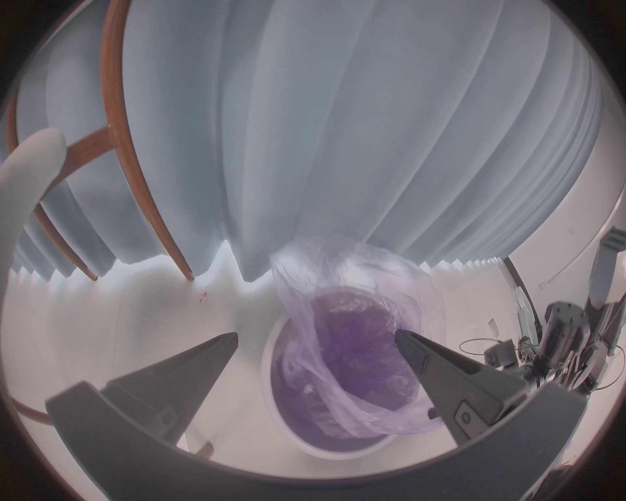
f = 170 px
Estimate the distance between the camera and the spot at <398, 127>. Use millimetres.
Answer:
177
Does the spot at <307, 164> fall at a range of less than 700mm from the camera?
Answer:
Yes
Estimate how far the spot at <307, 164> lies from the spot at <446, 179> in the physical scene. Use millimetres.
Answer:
274
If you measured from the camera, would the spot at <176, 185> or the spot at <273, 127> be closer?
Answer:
spot at <273, 127>
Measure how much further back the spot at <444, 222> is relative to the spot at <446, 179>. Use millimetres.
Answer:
165
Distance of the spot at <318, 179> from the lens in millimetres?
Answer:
295
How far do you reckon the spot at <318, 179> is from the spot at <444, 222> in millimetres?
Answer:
416
